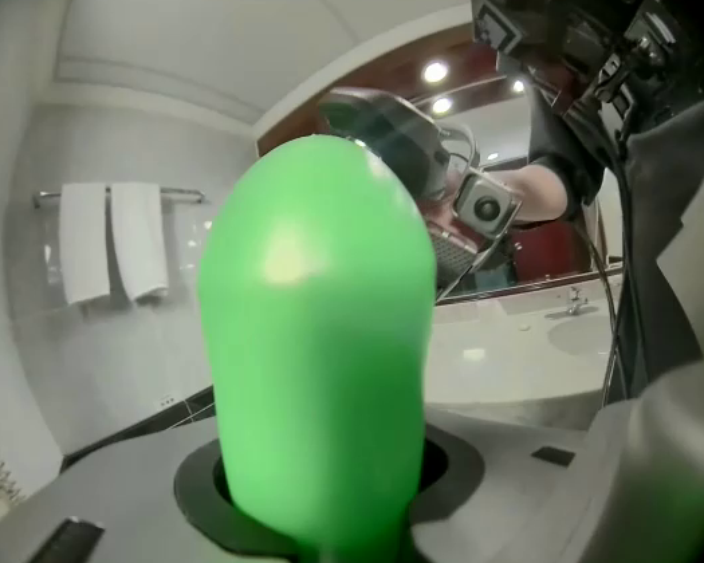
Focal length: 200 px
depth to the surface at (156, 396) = 40.7 centimetres.
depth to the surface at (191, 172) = 66.0 centimetres.
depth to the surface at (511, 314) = 87.2 centimetres.
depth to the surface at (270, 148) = 99.8 centimetres.
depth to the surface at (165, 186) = 55.8 centimetres.
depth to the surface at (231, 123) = 84.6 centimetres.
